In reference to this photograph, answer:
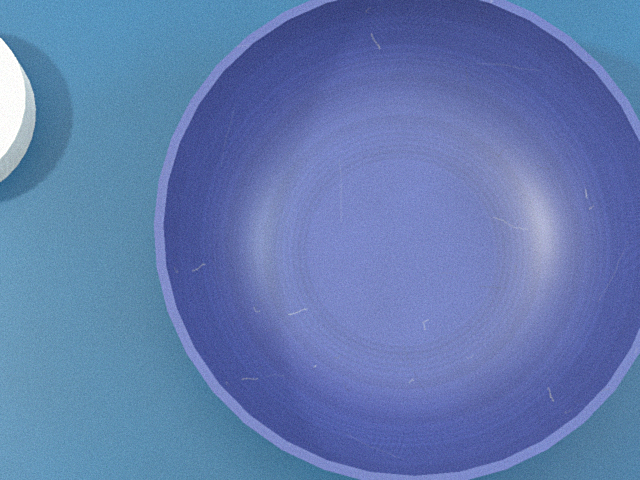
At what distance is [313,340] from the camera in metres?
0.475

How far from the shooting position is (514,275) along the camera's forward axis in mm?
480

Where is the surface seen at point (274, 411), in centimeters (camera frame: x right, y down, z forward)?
(-1.5, 5.5, 44.6)

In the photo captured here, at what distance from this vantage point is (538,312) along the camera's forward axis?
473 millimetres

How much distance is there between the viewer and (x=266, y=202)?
0.481 m

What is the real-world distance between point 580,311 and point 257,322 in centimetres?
10.9

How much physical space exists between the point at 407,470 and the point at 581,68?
0.142m

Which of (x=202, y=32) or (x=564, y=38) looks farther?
(x=202, y=32)

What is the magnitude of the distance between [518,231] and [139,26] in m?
0.155

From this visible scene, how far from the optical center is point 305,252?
482 millimetres

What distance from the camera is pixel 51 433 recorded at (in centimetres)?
47.4

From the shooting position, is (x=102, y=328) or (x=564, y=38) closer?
(x=564, y=38)

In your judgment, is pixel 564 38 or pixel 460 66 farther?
pixel 460 66

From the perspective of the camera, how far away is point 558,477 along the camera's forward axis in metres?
0.472

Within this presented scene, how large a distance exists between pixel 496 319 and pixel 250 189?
0.315 feet

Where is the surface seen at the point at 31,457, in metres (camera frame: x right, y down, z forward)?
(-0.098, 0.074, 0.472)

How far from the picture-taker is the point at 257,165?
1.568ft

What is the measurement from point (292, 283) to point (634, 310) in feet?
0.382

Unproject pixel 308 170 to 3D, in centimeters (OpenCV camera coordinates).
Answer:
(-0.4, -2.4, 48.6)

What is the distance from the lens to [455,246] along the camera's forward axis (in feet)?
1.585

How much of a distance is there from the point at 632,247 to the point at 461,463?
0.091 metres
